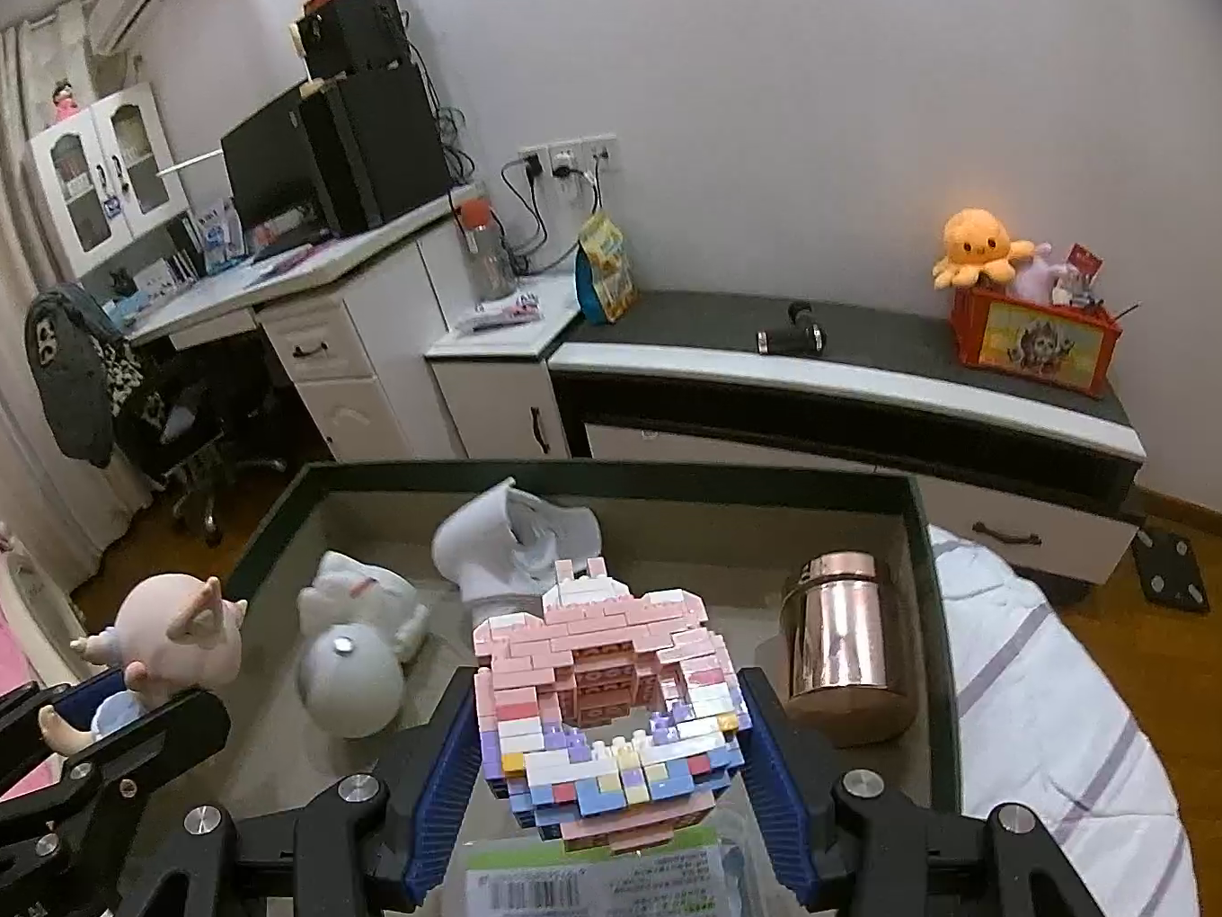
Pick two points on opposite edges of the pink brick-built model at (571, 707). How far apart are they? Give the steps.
True size ≈ 4.9 cm
Endpoints: (478, 716), (740, 692)
Apparent size = √((740 - 478)² + (716 - 692)²) = 263 px
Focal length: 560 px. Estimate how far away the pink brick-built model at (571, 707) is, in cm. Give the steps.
Distance from the camera = focal length × true size / apparent size = 560 × 4.9 / 263 = 10.4 cm
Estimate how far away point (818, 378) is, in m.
0.860
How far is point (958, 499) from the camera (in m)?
0.863
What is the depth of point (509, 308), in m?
1.116
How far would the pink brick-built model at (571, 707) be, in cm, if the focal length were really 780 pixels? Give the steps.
Distance from the camera = focal length × true size / apparent size = 780 × 4.9 / 263 = 14.5 cm
